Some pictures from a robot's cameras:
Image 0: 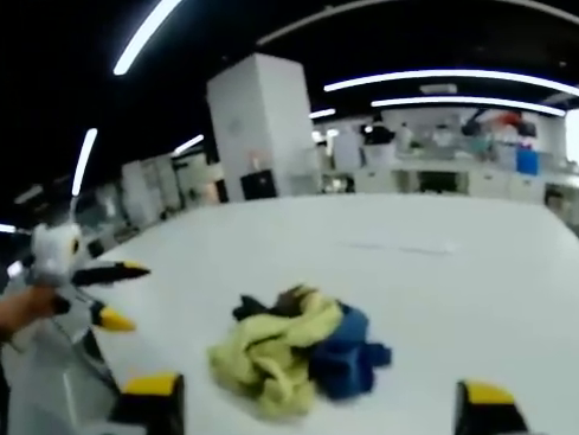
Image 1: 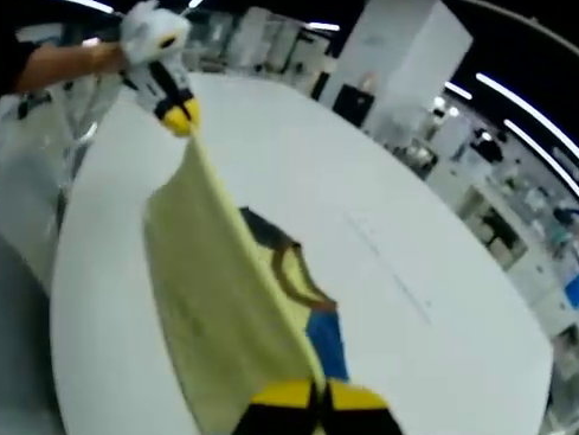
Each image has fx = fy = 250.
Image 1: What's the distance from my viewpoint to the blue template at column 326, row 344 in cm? Maybe 28.4 centimeters.
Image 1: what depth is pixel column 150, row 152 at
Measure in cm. Approximately 51.8 centimeters.
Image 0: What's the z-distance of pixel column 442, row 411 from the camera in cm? I'd say 15.1 centimeters.
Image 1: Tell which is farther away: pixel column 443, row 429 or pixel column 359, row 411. The farther one is pixel column 443, row 429.
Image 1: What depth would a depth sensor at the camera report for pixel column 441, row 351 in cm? 32.5 centimeters from the camera.
